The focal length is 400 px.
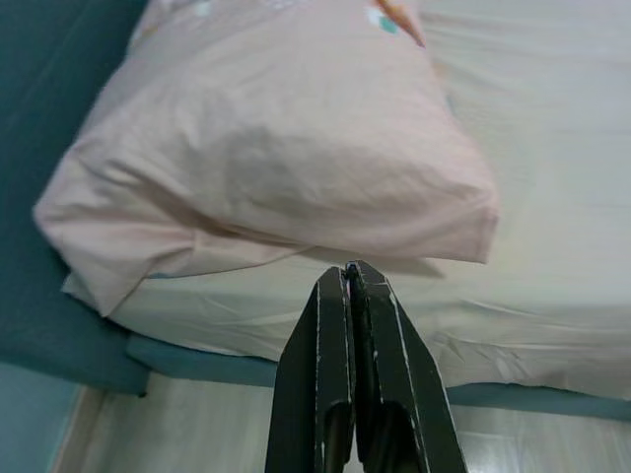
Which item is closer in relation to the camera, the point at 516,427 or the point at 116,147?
the point at 116,147

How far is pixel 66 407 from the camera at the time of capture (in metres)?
0.692

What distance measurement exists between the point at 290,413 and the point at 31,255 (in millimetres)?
459

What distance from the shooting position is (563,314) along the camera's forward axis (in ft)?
1.193

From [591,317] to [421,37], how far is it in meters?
0.339

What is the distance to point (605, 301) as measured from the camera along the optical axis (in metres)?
0.353

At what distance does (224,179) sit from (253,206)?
34 mm

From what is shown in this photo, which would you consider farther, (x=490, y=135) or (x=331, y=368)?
(x=490, y=135)

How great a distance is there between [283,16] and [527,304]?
36.6 centimetres

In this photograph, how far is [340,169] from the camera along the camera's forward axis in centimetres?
30.9

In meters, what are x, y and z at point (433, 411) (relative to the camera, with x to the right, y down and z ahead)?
(0.020, 0.029, 0.064)

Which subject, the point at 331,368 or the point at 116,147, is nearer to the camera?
the point at 331,368

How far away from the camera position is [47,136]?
1.401 feet

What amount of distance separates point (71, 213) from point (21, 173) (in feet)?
0.345

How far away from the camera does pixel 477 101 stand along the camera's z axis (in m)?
0.481

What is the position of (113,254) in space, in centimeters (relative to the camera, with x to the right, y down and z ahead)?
(-18.9, 2.1, 37.8)

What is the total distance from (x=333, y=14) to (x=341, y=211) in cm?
21.5

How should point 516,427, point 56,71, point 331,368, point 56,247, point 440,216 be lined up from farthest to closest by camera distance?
point 516,427, point 56,71, point 56,247, point 440,216, point 331,368

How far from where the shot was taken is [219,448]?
0.741m

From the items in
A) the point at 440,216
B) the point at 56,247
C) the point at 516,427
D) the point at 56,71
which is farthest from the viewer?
the point at 516,427

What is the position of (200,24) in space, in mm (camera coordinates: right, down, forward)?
(-113, -212, 402)

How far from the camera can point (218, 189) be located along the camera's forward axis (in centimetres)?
33.8

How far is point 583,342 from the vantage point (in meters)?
0.380
